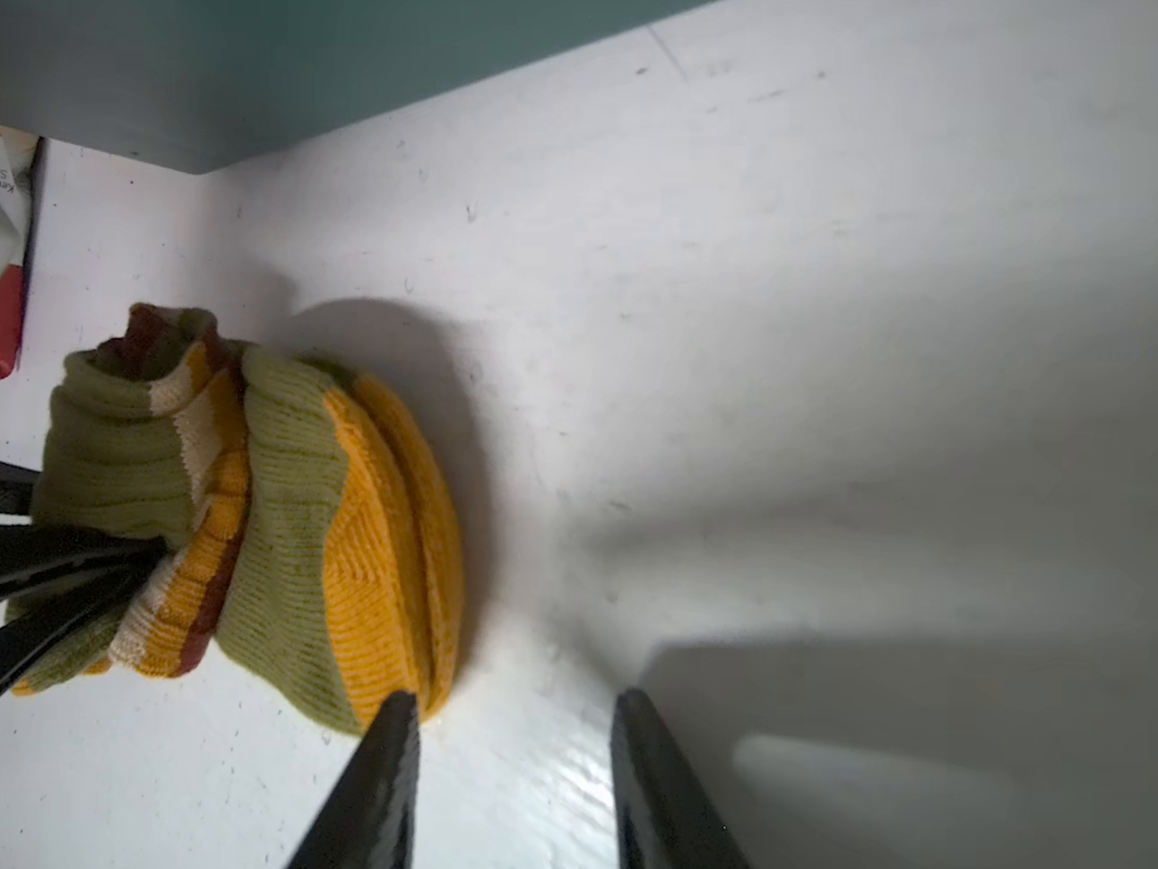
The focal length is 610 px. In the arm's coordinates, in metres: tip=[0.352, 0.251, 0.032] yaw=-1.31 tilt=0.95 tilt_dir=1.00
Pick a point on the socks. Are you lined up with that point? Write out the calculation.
Socks: pixel (307, 534)
Going straight down, the gripper lands at: (570, 692)
Offset right in the picture ≈ -0.065 m
Offset up in the picture ≈ 0.024 m
Picture right, in the arm's axes = (cos(yaw), sin(yaw)) = (cos(-1.31), sin(-1.31)) = (0.258, -0.966)
Picture up, in the arm's axes = (-sin(yaw), cos(yaw)) = (0.966, 0.258)
Move = offset right * picture right + offset up * picture up = -0.065 * (0.258, -0.966) + 0.024 * (0.966, 0.258) = (0.006, 0.069) m
Goal = tip + move = (0.352, 0.251) + (0.006, 0.069) = (0.358, 0.320) m
Length of the move = sqrt(0.006^2 + 0.069^2) = 0.069 m
Lined up (within 0.02 m)? 0.069 >= 0.02, so no
